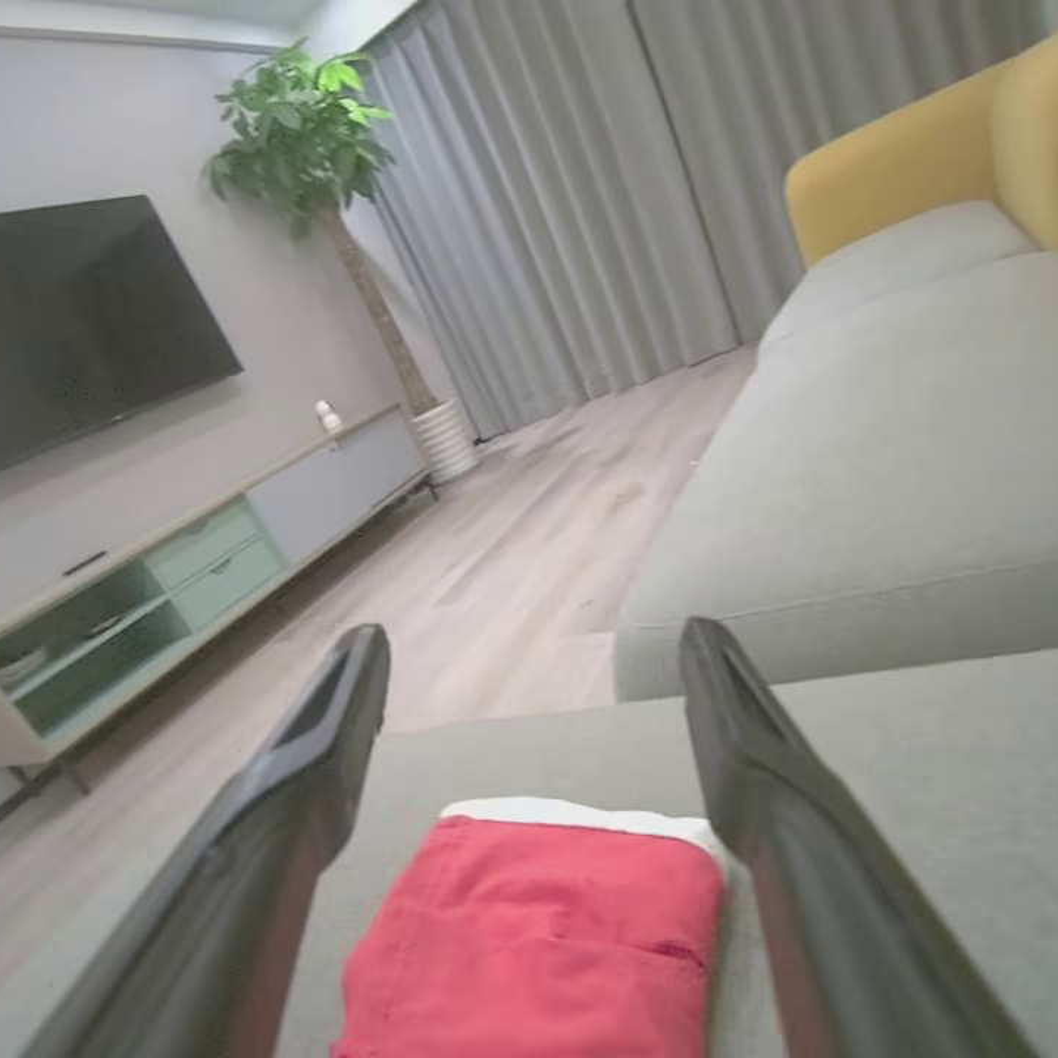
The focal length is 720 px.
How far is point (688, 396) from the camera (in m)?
3.074
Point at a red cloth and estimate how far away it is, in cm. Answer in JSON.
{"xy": [532, 952], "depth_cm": 27.3}
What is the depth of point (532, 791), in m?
0.449
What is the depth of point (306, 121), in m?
3.016
